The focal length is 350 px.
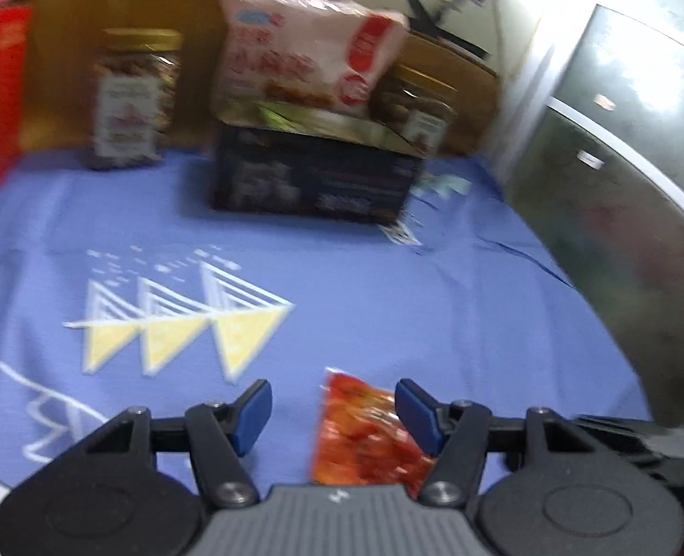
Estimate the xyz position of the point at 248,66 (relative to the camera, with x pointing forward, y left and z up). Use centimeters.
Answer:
(34.2, 10.5, 24.3)

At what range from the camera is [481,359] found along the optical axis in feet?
0.837

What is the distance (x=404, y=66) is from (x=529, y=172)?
32.6 centimetres

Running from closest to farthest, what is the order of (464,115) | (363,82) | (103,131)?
(103,131) → (363,82) → (464,115)

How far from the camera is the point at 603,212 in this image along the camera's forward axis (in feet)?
1.577

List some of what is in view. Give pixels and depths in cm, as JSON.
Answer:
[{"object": "dark tin box", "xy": [315, 178], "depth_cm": 31.4}, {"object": "red-orange snack packet", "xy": [358, 434], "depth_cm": 16.6}, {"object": "pink snack bag", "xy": [306, 60], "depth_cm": 35.2}, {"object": "blue cloth", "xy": [377, 286], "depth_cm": 28.5}, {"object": "grey panel", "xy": [613, 169], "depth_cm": 45.1}]

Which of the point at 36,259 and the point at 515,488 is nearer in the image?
the point at 515,488

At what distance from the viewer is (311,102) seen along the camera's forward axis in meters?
0.382

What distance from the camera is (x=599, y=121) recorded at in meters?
0.456

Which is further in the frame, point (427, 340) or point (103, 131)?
point (103, 131)

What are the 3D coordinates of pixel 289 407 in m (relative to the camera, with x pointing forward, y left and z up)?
(0.180, 0.028, -0.069)

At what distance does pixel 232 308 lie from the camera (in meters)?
0.218

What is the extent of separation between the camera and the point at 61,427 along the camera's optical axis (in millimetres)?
117

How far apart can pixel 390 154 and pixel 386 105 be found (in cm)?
17.5

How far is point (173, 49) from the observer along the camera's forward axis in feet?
0.921

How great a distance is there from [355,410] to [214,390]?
7.6 centimetres

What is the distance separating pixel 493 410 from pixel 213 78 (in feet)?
1.496

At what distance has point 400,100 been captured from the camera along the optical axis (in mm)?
430
